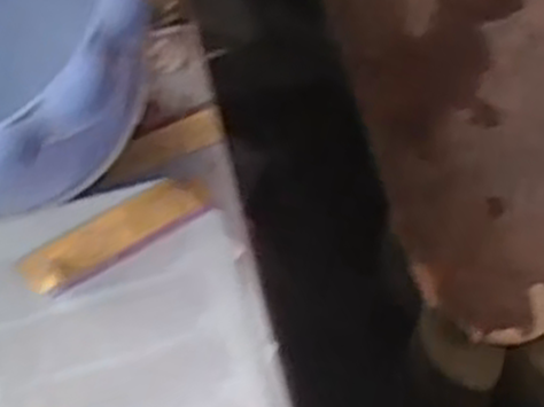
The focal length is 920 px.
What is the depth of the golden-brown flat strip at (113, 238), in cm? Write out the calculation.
Edge pixels: (27, 285), (197, 188)
Real size ~ 8.7 cm
Apparent size = sqrt((197 - 27)**2 + (285 - 188)**2) = 196 px
Depth = focal length * real size / apparent size = 920 * 8.7 / 196 = 40.8 cm
